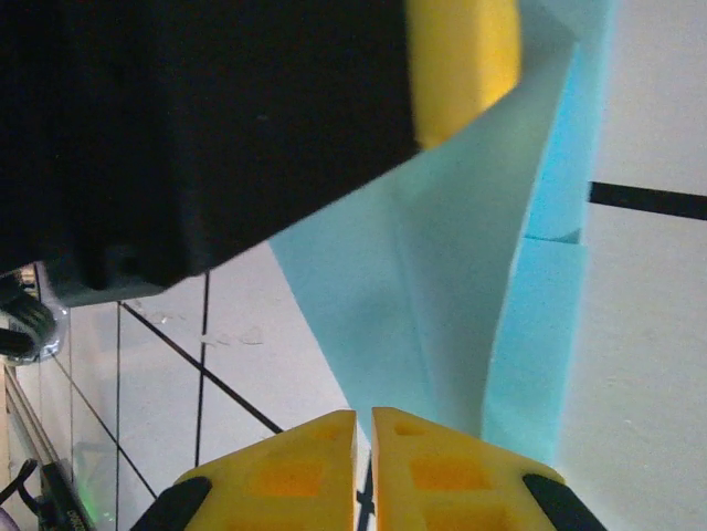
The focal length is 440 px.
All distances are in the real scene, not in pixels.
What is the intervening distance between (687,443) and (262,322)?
0.415ft

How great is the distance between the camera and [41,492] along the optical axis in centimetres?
40.1

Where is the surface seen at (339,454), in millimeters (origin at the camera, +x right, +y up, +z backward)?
(-2, -29, -70)

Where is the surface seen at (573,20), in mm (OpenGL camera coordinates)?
(43, 48, -83)

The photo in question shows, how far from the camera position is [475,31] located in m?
0.064

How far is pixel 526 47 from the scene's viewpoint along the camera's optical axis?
89 mm

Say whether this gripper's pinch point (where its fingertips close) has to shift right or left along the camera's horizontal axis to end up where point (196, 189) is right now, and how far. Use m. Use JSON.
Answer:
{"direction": "left", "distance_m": 0.022}

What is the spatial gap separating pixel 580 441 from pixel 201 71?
0.313 feet

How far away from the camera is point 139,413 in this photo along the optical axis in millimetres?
253

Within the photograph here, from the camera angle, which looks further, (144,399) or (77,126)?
(144,399)

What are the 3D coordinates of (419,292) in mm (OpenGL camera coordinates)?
(17, -6, -113)

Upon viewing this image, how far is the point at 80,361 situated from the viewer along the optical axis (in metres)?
0.328

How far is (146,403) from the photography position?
9.65 inches

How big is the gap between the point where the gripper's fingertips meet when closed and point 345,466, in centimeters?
2.8

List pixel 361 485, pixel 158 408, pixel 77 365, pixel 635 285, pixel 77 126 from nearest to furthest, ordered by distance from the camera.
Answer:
pixel 77 126 → pixel 635 285 → pixel 361 485 → pixel 158 408 → pixel 77 365

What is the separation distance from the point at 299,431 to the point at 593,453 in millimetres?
59

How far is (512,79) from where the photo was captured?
0.080 m

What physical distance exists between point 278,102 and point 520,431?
86mm

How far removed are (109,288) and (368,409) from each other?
0.285ft

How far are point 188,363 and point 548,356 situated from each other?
166 mm

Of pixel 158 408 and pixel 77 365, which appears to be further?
pixel 77 365

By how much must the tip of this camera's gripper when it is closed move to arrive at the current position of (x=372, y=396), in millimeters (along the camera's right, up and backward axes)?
(4, -2, -34)

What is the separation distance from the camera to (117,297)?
6.5 centimetres

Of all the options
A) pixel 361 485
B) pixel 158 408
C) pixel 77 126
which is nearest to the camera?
pixel 77 126

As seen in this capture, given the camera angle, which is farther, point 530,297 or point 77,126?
point 530,297

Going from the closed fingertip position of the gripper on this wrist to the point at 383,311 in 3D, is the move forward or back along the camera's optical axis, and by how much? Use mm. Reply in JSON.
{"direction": "forward", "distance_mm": 29}

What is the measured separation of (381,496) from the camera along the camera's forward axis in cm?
6.1
